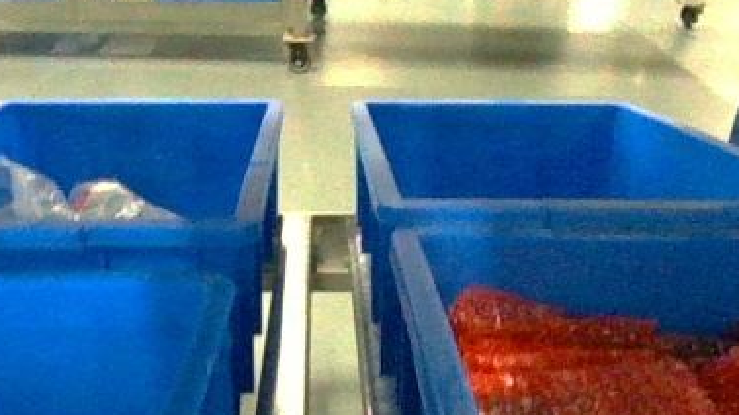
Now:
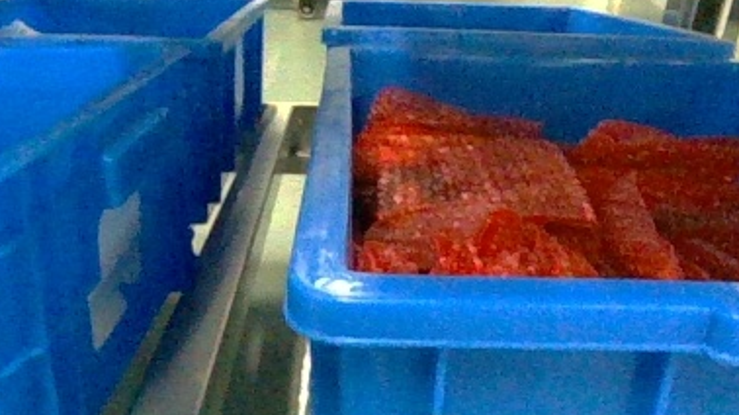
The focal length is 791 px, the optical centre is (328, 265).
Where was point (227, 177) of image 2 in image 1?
[260, 337]
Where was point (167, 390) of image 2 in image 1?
out of view
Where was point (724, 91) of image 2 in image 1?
out of view
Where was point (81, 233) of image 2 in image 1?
out of view
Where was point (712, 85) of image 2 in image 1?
out of view
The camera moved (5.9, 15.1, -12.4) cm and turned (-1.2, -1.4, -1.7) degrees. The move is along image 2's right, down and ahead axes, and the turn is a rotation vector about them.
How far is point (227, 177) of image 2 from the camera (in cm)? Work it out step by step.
Match in image 1: (260, 337)
Lens distortion: small
With the camera's turn undone = (260, 337) rotated by (1.2, 1.4, 1.7) degrees = (278, 318)
Parallax in y = 318 - 177 = 141 px
Pixels from centre = 318 - 265 = 53 px
Depth = (focal length * move down - pixels from centre * move ahead) / parallax = (791 * 15.1 - 53 * (-12.4)) / 141 = (11944.1 - (-657.2)) / 141 = 12601.3 / 141 = 89.4 cm
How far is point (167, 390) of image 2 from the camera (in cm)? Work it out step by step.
Match in image 1: out of view, so can't triangulate
Depth ≈ 42.7 cm
